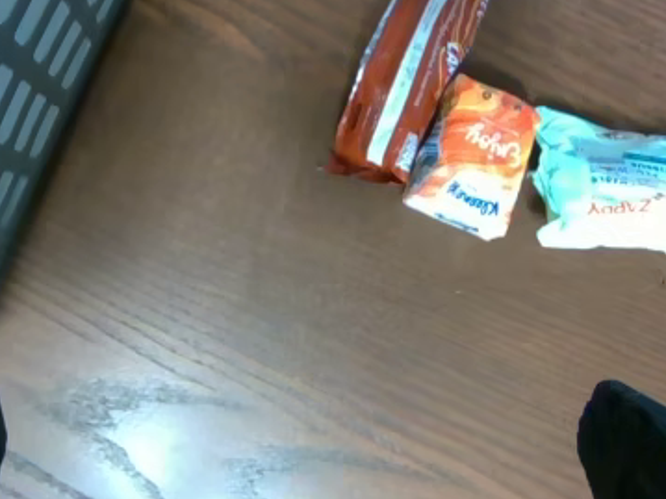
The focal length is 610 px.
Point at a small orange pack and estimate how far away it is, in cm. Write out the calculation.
Pixel: (475, 156)
Endpoints: (448, 223), (505, 91)
Size in the image = sqrt((505 - 448)^2 + (223 - 91)^2) = 144 px
Actual size: about 7.4 cm
Depth = focal length * actual size / size in the image = 610 * 7.4 / 144 = 31.3 cm
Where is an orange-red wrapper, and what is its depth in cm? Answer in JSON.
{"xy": [422, 45], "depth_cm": 31.1}
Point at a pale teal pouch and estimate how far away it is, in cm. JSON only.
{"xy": [640, 193], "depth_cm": 30.0}
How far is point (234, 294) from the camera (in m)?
0.331
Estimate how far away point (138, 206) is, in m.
0.334
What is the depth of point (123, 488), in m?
0.320
